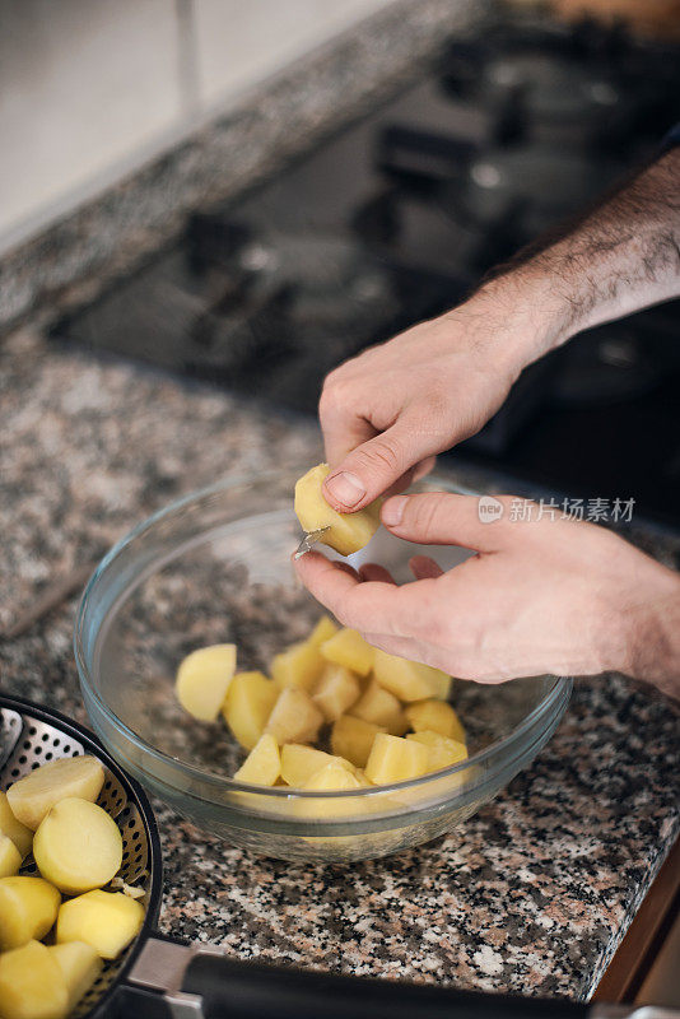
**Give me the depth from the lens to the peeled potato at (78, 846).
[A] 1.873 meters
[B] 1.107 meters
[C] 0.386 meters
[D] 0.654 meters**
[D] 0.654 meters

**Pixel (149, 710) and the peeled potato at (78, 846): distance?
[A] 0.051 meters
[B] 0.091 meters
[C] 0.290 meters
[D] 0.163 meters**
[D] 0.163 meters

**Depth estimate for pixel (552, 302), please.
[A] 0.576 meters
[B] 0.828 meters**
[B] 0.828 meters

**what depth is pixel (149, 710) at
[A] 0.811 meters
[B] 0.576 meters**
[A] 0.811 meters

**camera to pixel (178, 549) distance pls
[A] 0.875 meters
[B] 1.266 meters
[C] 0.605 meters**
[A] 0.875 meters

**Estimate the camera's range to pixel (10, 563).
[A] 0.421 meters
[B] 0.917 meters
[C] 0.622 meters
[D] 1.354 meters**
[B] 0.917 meters

